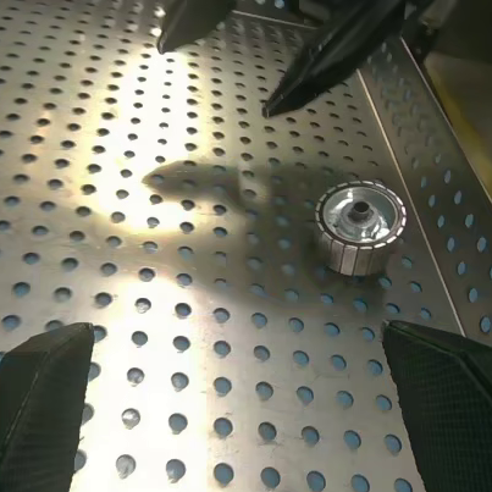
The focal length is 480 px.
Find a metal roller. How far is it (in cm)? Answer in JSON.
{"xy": [361, 216], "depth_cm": 19.6}
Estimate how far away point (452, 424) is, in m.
0.077
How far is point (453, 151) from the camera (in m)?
0.237
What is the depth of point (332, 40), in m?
0.191
